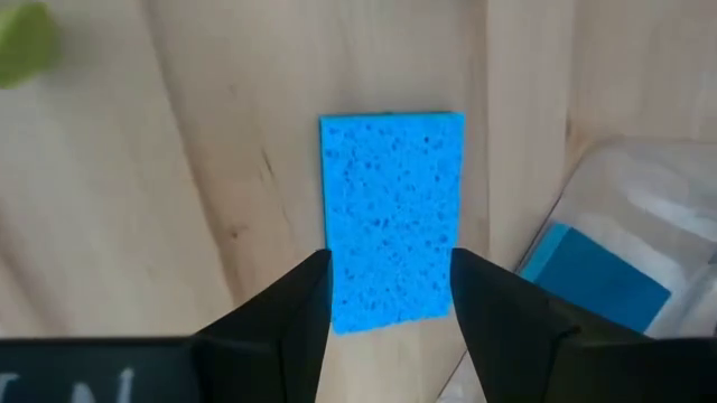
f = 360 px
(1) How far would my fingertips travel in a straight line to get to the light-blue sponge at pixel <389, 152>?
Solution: 6.1 cm
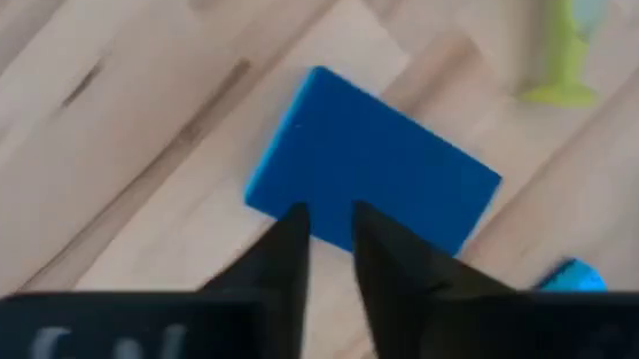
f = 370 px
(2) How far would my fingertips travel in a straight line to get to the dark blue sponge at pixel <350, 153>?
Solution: 4.9 cm
